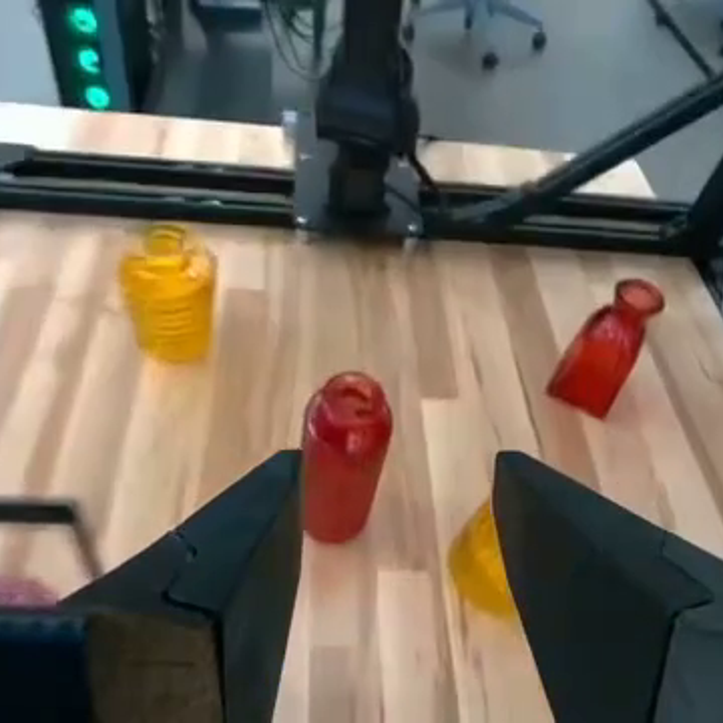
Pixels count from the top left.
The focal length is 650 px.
The approach depth from the fingertips to the pink-red vase at (x=346, y=456) is about 0.22 metres.
